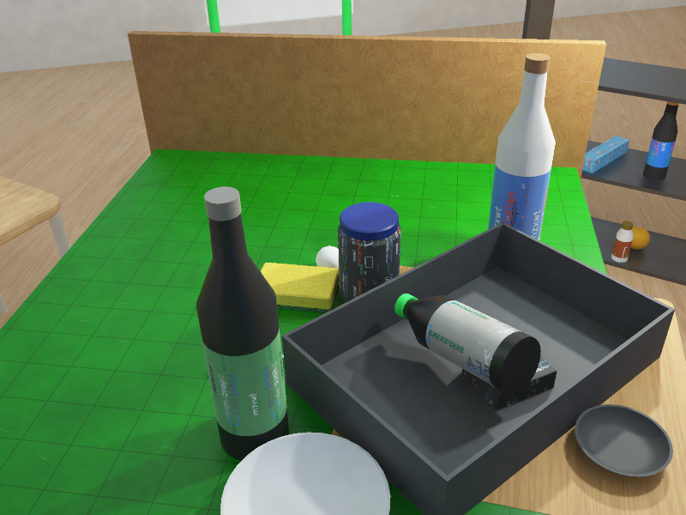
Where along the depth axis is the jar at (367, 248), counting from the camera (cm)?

87.3 cm

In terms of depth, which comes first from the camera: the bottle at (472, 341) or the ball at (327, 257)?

the bottle

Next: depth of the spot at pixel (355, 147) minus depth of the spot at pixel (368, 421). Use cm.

62.4 cm

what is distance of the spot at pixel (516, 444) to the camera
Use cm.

67.8 cm

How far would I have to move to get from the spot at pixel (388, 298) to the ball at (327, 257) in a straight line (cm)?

14.7 cm

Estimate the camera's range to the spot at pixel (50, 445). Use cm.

75.5 cm

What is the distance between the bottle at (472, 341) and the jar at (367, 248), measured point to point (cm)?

19.8 cm

